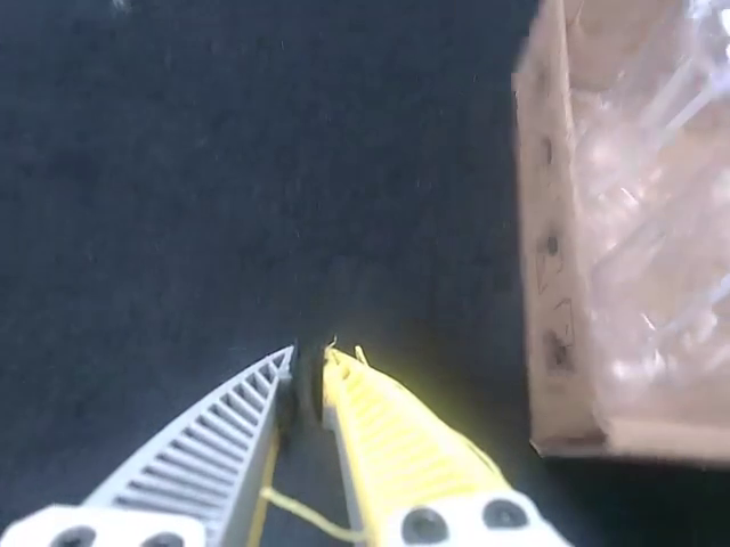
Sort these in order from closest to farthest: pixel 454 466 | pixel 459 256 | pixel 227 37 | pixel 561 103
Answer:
1. pixel 454 466
2. pixel 561 103
3. pixel 459 256
4. pixel 227 37

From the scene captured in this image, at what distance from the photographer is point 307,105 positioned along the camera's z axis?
8.56 inches

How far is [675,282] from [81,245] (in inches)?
8.53

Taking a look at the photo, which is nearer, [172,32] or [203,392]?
[203,392]

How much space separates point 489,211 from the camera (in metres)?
0.196

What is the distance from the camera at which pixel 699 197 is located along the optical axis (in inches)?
7.83

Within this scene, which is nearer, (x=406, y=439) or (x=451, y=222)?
(x=406, y=439)

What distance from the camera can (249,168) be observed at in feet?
0.672

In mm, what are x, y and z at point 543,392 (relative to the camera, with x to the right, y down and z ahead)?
(60, 39, 163)

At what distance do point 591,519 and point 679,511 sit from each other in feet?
0.088

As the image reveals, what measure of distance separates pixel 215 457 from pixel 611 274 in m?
0.156

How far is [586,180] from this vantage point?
204mm

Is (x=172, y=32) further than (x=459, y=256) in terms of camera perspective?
Yes

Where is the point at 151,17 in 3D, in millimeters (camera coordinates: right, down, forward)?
(-92, -115, 240)

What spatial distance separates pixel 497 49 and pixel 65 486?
23.3cm

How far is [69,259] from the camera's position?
19.1cm

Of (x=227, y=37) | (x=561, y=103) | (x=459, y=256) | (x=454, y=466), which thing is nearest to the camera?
(x=454, y=466)

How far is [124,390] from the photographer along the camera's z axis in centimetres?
17.3

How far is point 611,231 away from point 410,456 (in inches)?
5.77

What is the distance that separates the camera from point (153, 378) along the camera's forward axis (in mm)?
175

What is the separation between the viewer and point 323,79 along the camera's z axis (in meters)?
0.223

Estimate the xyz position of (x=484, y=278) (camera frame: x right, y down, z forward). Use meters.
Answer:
(0.048, 0.004, 0.187)

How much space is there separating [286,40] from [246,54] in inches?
0.74
